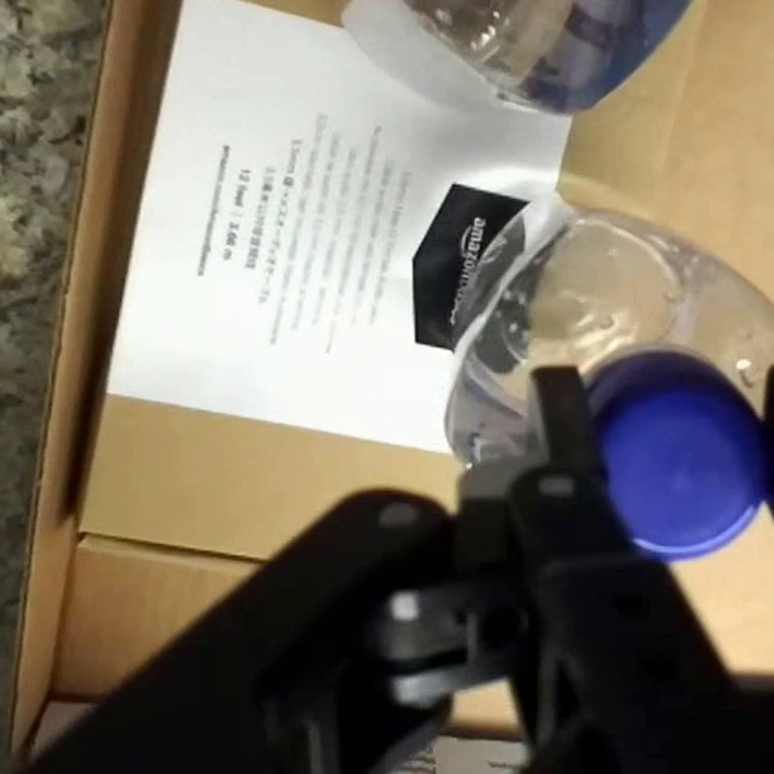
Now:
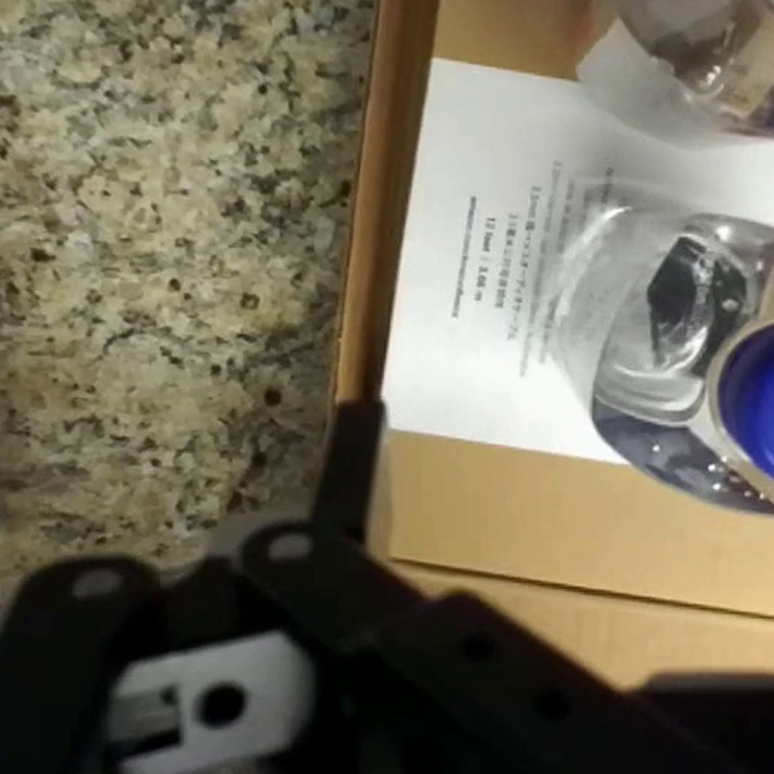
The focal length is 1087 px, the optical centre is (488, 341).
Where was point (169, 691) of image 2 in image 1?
on the gripper
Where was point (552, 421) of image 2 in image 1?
[296, 392]
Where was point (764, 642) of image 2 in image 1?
hidden
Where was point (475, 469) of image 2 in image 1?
[216, 441]
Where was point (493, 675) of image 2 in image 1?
on the gripper
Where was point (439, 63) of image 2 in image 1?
out of view
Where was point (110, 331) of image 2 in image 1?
out of view
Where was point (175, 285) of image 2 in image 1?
out of view
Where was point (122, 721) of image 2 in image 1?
on the gripper
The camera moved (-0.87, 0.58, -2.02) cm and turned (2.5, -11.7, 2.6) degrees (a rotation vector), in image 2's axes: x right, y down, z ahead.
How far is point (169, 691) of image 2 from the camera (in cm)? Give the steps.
Match in image 1: it moves with the camera, so can't triangulate
Depth by eye ≈ 11.0 cm
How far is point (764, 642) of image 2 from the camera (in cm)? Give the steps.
Match in image 1: hidden, so can't triangulate
Depth by eye ≈ 40.4 cm
